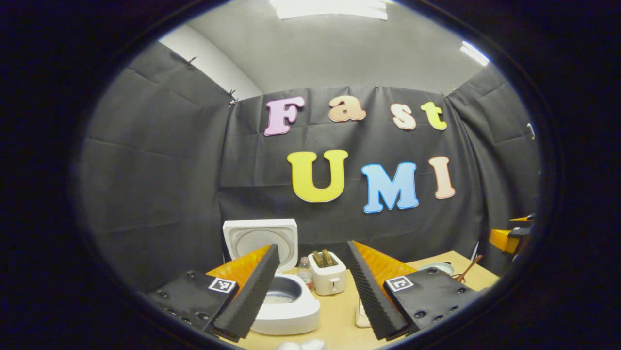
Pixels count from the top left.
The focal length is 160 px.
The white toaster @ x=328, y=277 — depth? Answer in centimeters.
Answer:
47.8
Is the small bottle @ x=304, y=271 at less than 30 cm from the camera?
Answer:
No.
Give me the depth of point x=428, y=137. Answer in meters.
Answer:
0.827
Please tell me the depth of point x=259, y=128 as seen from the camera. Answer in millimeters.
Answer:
1081
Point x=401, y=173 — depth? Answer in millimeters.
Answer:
828
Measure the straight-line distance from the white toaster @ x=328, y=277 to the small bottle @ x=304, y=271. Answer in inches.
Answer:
4.2
